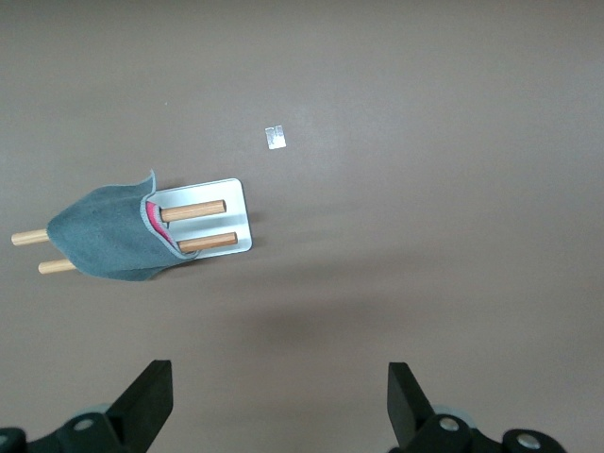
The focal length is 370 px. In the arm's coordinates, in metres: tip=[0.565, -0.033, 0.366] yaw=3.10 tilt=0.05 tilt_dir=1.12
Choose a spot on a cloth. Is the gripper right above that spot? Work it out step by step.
Cloth: at (106, 233)
Going straight down, the gripper lands at: (303, 238)
Gap right in the image ≈ -0.208 m
Gap up in the image ≈ 0.030 m
Image right, in the arm's axes = (cos(yaw), sin(yaw)) = (cos(3.10), sin(3.10)) = (-0.999, 0.042)
Image up, in the arm's axes = (-sin(yaw), cos(yaw)) = (-0.042, -0.999)
Move = gap right × image right + gap up × image up = -0.208 × (-0.999, 0.042) + 0.030 × (-0.042, -0.999) = (0.207, -0.039) m
New position = tip + move = (0.565, -0.033) + (0.207, -0.039) = (0.772, -0.072) m
Length of the move = √(0.207² + (-0.039)²) = 0.211 m
Lined up (within 0.02 m)? 0.211 ≥ 0.02, so no
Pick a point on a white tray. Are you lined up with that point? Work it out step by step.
White tray: at (227, 189)
Going straight down, the gripper lands at: (303, 238)
Gap right in the image ≈ -0.107 m
Gap up in the image ≈ 0.073 m
Image right, in the arm's axes = (cos(yaw), sin(yaw)) = (cos(3.10), sin(3.10)) = (-0.999, 0.042)
Image up, in the arm's axes = (-sin(yaw), cos(yaw)) = (-0.042, -0.999)
Move = gap right × image right + gap up × image up = -0.107 × (-0.999, 0.042) + 0.073 × (-0.042, -0.999) = (0.104, -0.077) m
New position = tip + move = (0.565, -0.033) + (0.104, -0.077) = (0.669, -0.110) m
Length of the move = √(0.104² + (-0.077)²) = 0.129 m
Lined up (within 0.02 m)? 0.129 ≥ 0.02, so no
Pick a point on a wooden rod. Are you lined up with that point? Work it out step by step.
Wooden rod: at (181, 212)
Going straight down, the gripper lands at: (303, 238)
Gap right in the image ≈ -0.130 m
Gap up in the image ≈ 0.051 m
Image right, in the arm's axes = (cos(yaw), sin(yaw)) = (cos(3.10), sin(3.10)) = (-0.999, 0.042)
Image up, in the arm's axes = (-sin(yaw), cos(yaw)) = (-0.042, -0.999)
Move = gap right × image right + gap up × image up = -0.130 × (-0.999, 0.042) + 0.051 × (-0.042, -0.999) = (0.128, -0.056) m
New position = tip + move = (0.565, -0.033) + (0.128, -0.056) = (0.693, -0.089) m
Length of the move = √(0.128² + (-0.056)²) = 0.140 m
Lined up (within 0.02 m)? 0.140 ≥ 0.02, so no
